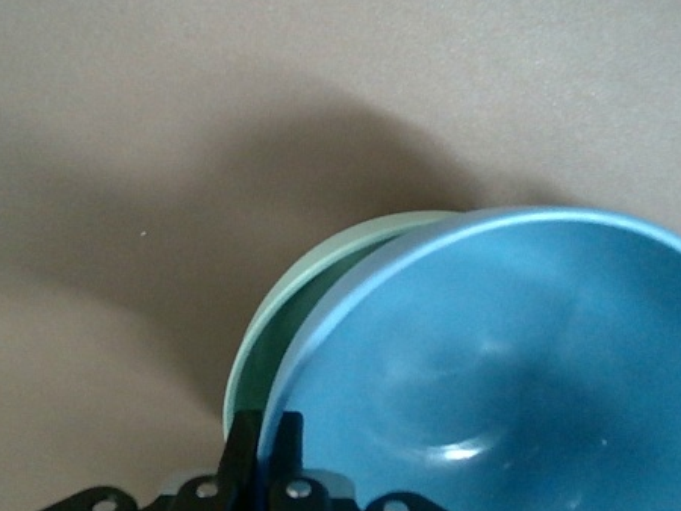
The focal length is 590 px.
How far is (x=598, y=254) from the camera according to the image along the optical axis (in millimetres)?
161

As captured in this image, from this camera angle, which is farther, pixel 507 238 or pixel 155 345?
pixel 155 345

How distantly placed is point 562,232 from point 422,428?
82 mm

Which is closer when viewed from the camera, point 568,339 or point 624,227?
point 624,227

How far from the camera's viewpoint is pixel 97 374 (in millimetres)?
232

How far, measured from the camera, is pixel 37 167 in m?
0.196

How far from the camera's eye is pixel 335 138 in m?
0.207

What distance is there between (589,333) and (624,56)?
10.1cm

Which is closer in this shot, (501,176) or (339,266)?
(339,266)

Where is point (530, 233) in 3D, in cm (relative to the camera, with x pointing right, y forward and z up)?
(5.2, 16.4, 0.6)

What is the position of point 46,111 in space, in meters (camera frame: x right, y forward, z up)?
(-0.098, 0.189, 0.048)

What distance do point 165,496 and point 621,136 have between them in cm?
19.6

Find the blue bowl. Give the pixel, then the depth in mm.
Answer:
(527,405), 197 mm

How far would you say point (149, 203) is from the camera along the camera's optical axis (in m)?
0.207

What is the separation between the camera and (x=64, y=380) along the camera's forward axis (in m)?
0.231

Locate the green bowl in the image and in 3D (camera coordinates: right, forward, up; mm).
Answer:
(283, 316), at (-18, 182, -19)

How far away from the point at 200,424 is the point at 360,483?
3.51 inches

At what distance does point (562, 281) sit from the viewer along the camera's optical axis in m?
0.172

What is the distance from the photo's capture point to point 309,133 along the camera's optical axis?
0.205m
